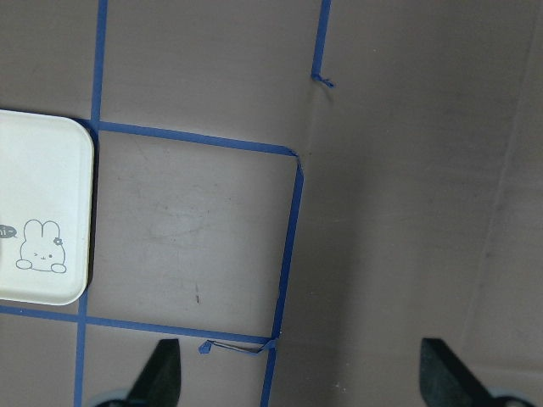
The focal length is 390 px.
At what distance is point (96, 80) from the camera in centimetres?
43.8

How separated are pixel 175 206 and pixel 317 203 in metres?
0.168

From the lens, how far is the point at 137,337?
19.32 inches

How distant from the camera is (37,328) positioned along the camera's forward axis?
0.486 metres

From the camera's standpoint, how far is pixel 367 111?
44.9 centimetres

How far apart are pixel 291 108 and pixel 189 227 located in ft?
0.600

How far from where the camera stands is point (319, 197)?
465mm

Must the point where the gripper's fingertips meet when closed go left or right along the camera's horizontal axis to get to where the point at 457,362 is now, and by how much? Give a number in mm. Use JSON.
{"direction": "right", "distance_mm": 46}

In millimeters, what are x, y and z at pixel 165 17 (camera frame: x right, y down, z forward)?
(-118, -204, 428)

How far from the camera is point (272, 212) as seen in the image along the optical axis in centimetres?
46.7

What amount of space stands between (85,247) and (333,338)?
0.322m

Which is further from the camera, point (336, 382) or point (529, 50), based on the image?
point (336, 382)

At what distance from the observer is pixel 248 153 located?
0.455m

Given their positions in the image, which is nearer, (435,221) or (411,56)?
(411,56)

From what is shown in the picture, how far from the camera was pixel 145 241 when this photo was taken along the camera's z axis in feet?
1.542

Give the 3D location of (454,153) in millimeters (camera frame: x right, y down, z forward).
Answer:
(211, -60, 459)

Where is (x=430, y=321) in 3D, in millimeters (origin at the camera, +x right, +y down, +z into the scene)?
(198, 147, 495)

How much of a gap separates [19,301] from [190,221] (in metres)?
0.234

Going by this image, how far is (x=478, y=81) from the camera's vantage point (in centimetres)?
44.6

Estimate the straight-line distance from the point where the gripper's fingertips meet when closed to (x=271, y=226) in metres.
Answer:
0.312

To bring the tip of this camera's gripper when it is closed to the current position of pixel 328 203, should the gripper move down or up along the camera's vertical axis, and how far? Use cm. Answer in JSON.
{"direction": "up", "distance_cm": 5.9}

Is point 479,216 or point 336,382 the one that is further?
point 336,382

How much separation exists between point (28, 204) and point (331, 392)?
0.438 m

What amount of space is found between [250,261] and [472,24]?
36.9 cm

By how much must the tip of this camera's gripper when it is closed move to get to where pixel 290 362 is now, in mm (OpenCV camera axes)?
(9, 143, 341)
